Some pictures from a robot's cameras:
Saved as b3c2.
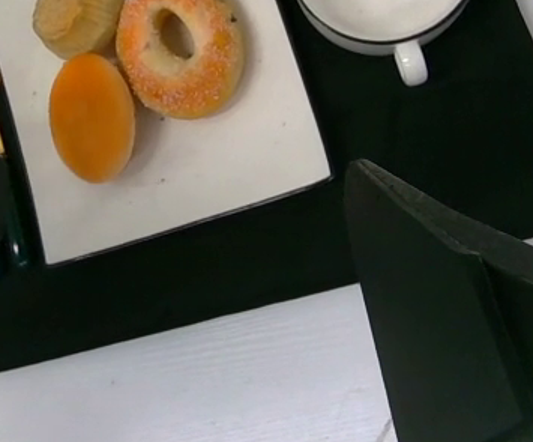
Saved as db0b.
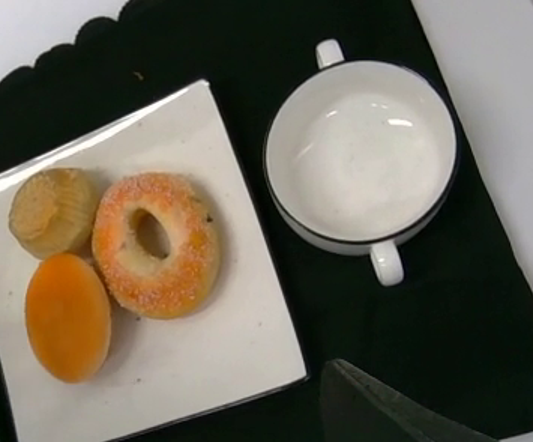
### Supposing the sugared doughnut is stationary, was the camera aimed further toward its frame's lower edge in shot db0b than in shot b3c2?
no

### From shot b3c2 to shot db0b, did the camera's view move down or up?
up

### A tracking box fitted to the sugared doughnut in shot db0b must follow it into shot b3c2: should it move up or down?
up

